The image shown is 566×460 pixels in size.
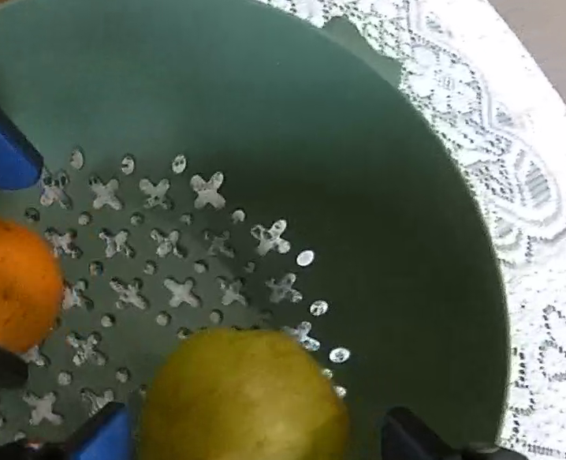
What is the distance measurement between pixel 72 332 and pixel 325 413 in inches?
3.89

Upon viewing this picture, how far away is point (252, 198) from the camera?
0.786 feet

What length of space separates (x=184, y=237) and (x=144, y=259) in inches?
0.75

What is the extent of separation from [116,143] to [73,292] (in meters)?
0.06

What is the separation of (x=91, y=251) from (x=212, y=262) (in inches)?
1.89

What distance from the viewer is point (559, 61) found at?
1.396 ft

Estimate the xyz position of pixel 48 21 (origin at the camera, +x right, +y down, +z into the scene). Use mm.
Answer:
(-71, -66, 165)

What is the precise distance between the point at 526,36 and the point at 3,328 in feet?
1.36

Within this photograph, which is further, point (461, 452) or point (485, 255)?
point (485, 255)

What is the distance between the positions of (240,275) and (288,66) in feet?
0.28

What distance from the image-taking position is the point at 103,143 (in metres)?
0.22

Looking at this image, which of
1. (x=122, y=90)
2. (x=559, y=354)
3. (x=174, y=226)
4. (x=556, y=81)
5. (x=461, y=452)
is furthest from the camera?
(x=556, y=81)

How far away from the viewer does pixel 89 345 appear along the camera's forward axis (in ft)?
0.66

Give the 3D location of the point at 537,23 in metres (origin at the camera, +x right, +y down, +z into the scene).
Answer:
(0.208, -0.172, 0.433)

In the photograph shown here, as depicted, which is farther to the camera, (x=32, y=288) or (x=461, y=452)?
(x=32, y=288)

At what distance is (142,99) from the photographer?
21.0 centimetres

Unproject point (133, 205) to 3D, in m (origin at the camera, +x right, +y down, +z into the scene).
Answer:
(-0.059, -0.010, 0.230)

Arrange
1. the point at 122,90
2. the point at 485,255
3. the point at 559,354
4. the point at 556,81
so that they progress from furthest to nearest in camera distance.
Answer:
the point at 556,81
the point at 559,354
the point at 122,90
the point at 485,255

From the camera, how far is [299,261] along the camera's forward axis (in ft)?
0.79

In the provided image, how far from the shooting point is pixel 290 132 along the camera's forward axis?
21.5 centimetres

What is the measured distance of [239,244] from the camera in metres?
0.24

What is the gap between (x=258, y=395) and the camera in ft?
0.50

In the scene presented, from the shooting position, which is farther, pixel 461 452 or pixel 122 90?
pixel 122 90
